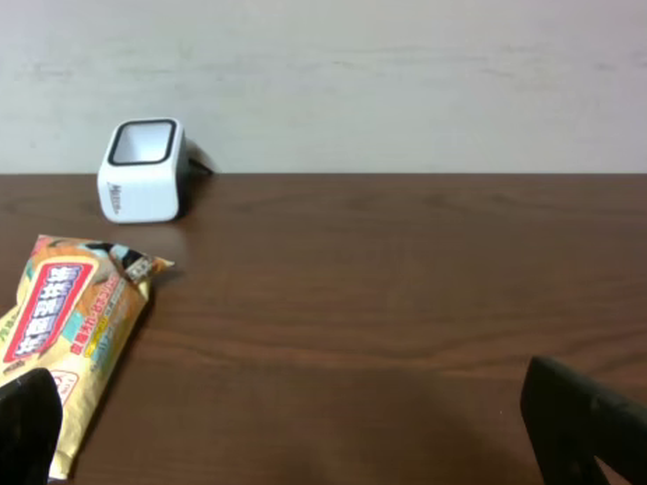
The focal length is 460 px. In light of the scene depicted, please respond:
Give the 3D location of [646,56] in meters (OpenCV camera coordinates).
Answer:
(0.355, -0.206, 0.531)

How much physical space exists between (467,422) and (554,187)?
379 mm

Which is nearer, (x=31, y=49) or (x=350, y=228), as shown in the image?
(x=350, y=228)

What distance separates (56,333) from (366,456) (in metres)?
0.213

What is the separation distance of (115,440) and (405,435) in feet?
0.582

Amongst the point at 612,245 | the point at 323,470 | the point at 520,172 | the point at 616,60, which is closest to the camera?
the point at 323,470

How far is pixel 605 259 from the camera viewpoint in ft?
1.418

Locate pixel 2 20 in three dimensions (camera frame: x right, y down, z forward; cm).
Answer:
(-40.2, -27.9, 52.7)

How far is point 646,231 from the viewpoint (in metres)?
0.475

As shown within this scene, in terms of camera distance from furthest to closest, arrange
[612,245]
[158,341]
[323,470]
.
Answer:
1. [612,245]
2. [158,341]
3. [323,470]

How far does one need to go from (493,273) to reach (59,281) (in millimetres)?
359

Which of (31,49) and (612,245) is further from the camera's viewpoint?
(31,49)

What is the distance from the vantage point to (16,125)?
1.961ft

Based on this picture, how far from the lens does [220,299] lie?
0.385 m

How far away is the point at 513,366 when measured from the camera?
32.3cm

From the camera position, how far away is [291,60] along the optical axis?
21.30 inches

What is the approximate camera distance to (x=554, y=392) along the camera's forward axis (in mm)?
88

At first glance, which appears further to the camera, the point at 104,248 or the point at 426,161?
the point at 426,161

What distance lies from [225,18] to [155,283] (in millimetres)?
322

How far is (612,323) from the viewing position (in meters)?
0.359

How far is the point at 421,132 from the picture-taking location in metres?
0.582

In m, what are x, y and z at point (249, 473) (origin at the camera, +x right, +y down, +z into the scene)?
(-0.042, 0.131, 0.253)

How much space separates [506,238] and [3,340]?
443 mm
